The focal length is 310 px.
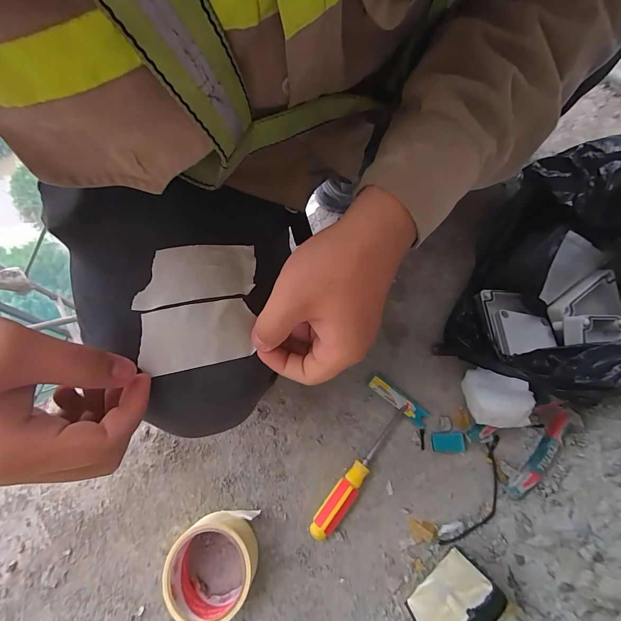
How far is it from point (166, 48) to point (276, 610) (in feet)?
1.666

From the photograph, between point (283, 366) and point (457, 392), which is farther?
point (457, 392)

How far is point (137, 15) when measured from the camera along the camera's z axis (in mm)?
134

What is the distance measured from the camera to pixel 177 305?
0.231 meters

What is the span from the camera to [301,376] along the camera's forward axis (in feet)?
0.774

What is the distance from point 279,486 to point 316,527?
0.063 meters

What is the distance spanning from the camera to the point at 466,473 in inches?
15.76

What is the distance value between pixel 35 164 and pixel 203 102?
0.101 m

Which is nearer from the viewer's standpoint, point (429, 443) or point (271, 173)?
point (271, 173)

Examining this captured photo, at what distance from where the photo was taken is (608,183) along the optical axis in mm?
352

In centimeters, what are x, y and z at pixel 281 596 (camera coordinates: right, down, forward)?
(-3.4, 32.8, 35.7)

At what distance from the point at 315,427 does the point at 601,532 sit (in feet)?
0.989

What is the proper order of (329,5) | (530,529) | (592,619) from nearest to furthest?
(329,5)
(592,619)
(530,529)

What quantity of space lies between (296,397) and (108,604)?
0.314m

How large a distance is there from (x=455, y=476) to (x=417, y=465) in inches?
1.93

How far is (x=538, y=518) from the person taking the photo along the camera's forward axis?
13.97 inches

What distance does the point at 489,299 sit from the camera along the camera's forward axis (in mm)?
441

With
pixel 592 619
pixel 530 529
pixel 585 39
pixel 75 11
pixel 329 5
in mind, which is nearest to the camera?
pixel 75 11

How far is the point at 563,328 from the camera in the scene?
15.69 inches

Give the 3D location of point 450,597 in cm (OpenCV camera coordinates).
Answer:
(13.4, 27.3, 29.6)

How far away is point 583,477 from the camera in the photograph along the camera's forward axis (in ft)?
1.173

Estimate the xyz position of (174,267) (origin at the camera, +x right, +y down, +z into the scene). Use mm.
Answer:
(-105, -33, 239)
